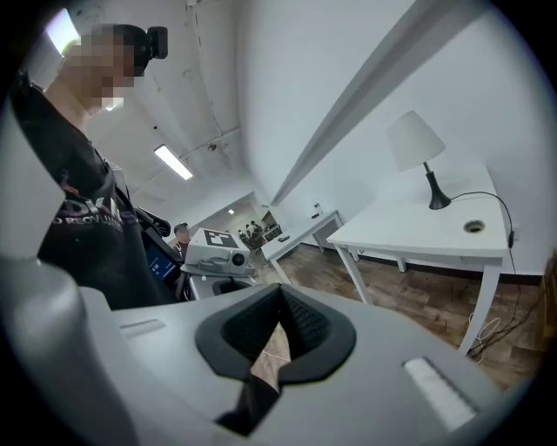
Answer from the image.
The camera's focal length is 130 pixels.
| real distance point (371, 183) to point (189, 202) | 405 cm |
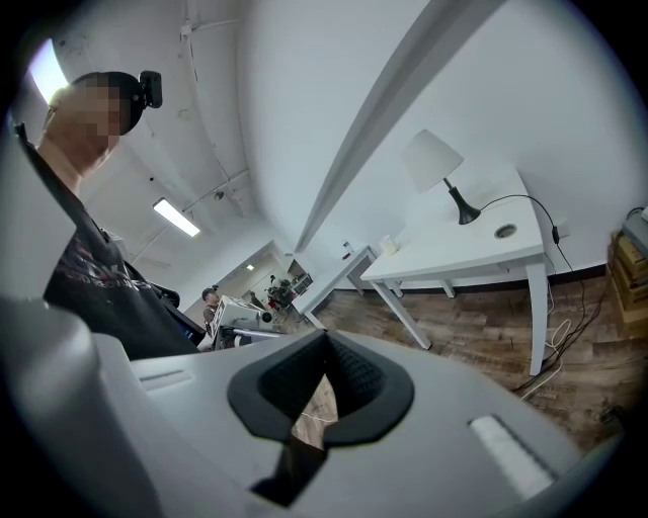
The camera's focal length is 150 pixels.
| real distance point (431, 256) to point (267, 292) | 454 cm |
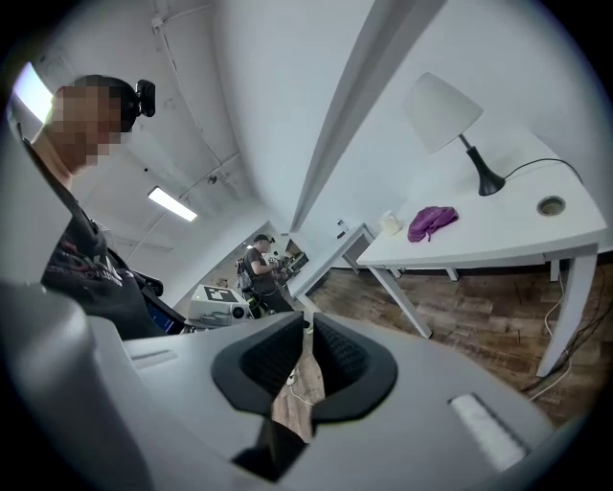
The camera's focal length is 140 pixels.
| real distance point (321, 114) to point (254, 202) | 327 cm |
